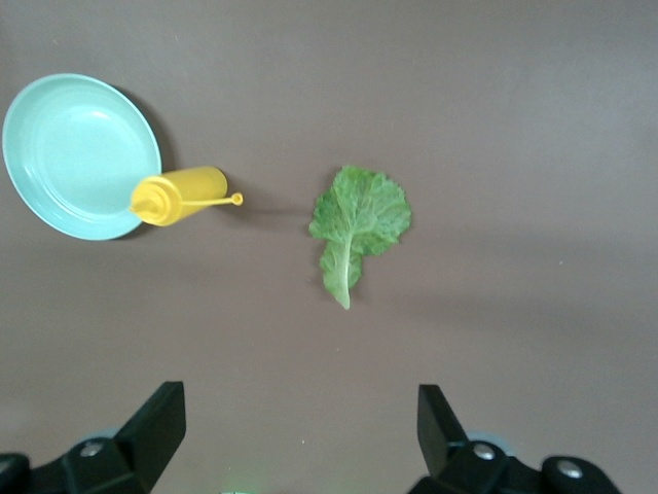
<question>In a mirrored copy of this image, which would be further left, the yellow squeeze bottle located at (166, 198) or the green lettuce leaf?</question>
<answer>the green lettuce leaf</answer>
<question>If the green lettuce leaf had been mistakenly moved to exactly where the yellow squeeze bottle located at (166, 198) is, which way would it need to go back in the image, right or left?</question>
<answer>right</answer>
